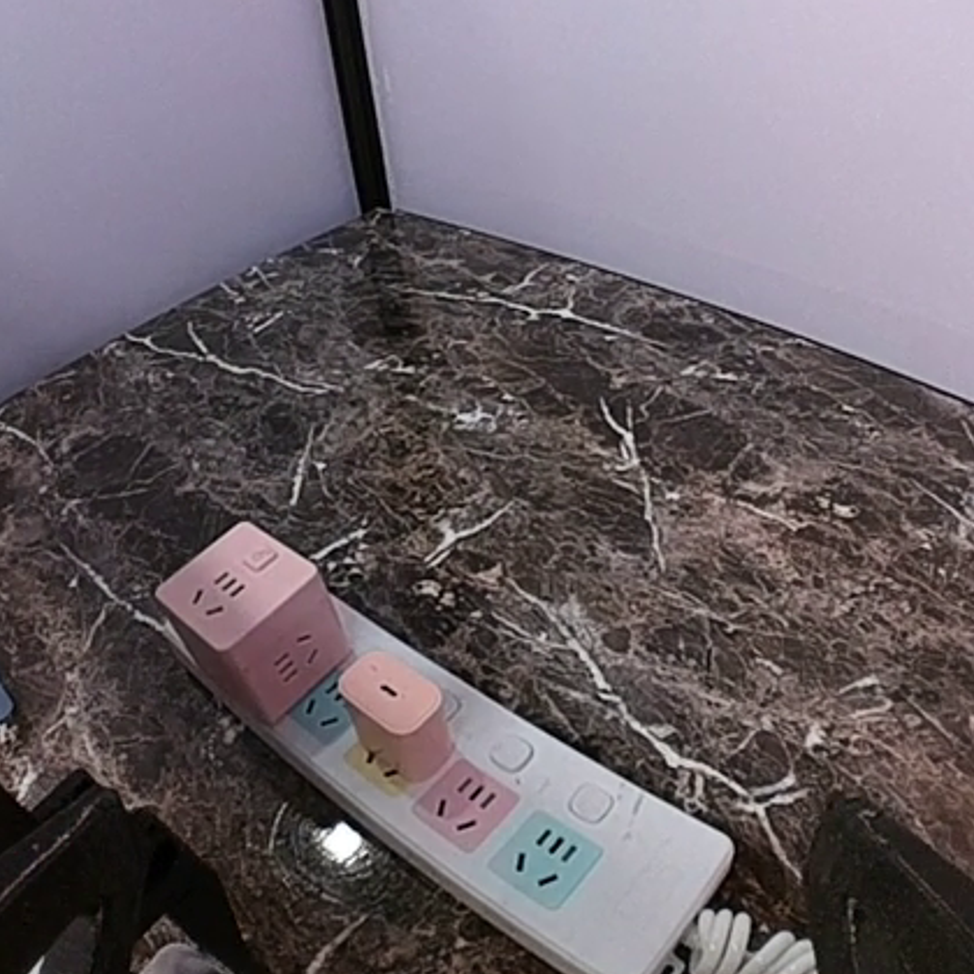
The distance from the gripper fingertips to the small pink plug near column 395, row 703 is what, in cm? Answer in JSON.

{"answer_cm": 21.7}

